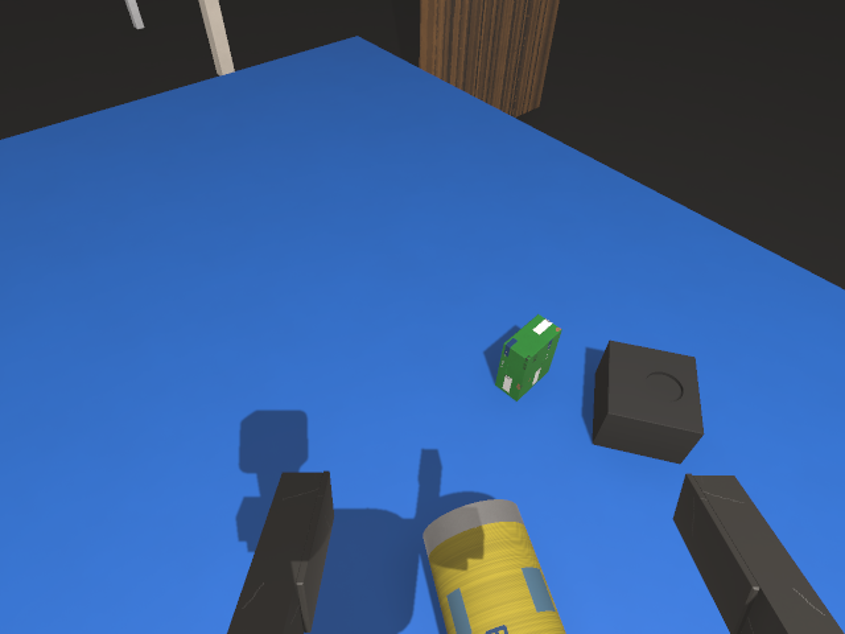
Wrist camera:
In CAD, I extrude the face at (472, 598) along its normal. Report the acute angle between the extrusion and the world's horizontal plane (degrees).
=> 56
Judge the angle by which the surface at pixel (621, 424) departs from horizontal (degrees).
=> 90
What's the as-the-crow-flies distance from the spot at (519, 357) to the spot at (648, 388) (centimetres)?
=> 11
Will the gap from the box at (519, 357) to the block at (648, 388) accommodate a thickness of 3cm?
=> yes
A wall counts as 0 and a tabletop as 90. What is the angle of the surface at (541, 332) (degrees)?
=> 90
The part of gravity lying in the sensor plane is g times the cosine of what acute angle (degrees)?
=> 48
